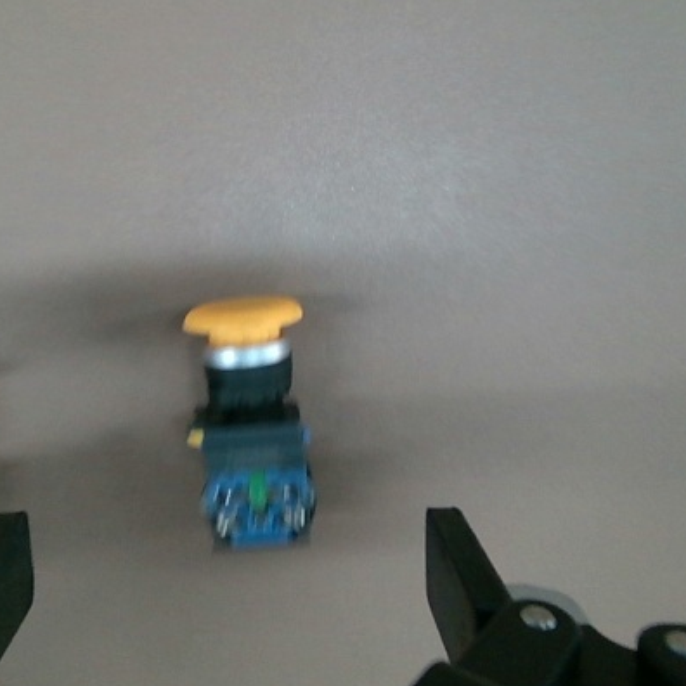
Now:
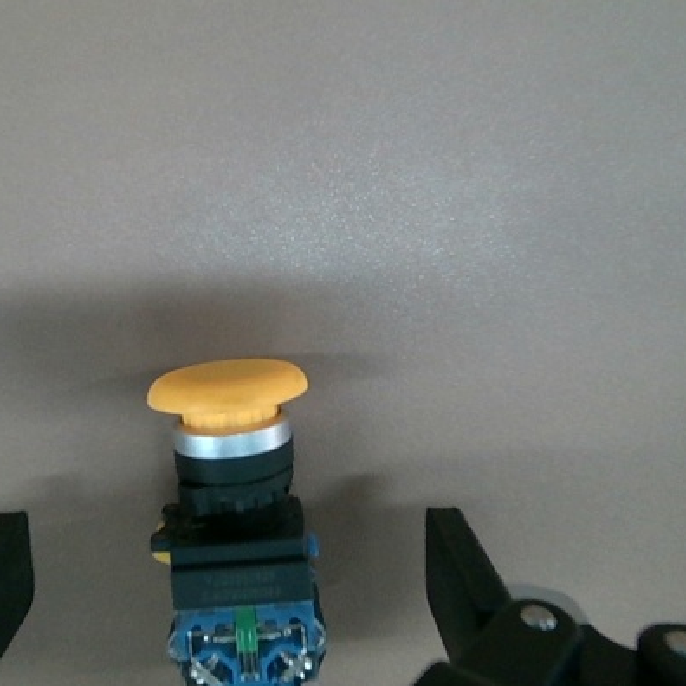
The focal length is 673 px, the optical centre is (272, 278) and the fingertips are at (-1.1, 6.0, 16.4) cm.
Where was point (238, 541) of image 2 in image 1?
[251, 423]
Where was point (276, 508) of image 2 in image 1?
[279, 403]
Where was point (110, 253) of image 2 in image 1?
[150, 220]
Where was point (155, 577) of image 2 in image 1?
[189, 461]
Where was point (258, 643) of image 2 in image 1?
[266, 501]
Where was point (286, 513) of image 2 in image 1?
[287, 407]
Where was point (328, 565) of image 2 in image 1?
[320, 457]
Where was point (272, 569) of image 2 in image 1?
[276, 443]
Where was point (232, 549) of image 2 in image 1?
[247, 429]
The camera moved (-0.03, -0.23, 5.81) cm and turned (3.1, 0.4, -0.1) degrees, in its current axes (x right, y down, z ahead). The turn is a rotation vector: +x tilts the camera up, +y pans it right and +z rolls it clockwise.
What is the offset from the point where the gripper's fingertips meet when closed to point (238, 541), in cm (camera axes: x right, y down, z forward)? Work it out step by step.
Same point in image 1: (251, 423)
Lens distortion: small
Without the rotation = (251, 423) rotated by (-3.1, -0.4, 0.1) degrees = (246, 462)
Parallax in y = 462 - 541 = -79 px
Pixels from centre = 462 - 278 = 184 px
Depth = (focal length * move down - pixels from centre * move ahead) / parallax = (673 * (-0.23) - 184 * 5.81) / (-79) = (-154.79 - 1069.04) / (-79) = -1223.83 / (-79) = 15.5 cm
Right of the camera = (x - centre x) * depth / focal length = (238 - 272) * 15.5 / 673 = -0.8 cm
Down from the camera = (y - centre y) * depth / focal length = (541 - 278) * 15.5 / 673 = 6.1 cm
From the fingertips = (right, down, depth) - fingertips = (-0.8, 6.1, 15.5) - (-1.1, 6.0, 16.4) = (0.3, 0.1, -0.9) cm
Between the fingers? yes
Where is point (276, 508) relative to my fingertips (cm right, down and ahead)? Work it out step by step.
Same point in image 1: (279, 403)
Lens distortion: small
Without the rotation = (279, 403) rotated by (-3.1, -0.4, 0.1) degrees = (274, 441)
Parallax in y = 441 - 508 = -67 px
Pixels from centre = 441 - 278 = 163 px
Depth = (focal length * move down - pixels from centre * move ahead) / parallax = (673 * (-0.23) - 163 * 5.81) / (-67) = (-154.79 - 947.03) / (-67) = -1101.82 / (-67) = 16.4 cm
Right of the camera = (x - centre x) * depth / focal length = (276 - 272) * 16.4 / 673 = 0.1 cm
Down from the camera = (y - centre y) * depth / focal length = (508 - 278) * 16.4 / 673 = 5.6 cm
From the fingertips = (right, down, depth) - fingertips = (0.1, 5.6, 16.4) - (-1.1, 6.0, 16.4) = (1.2, -0.4, 0.0) cm
Between the fingers? yes
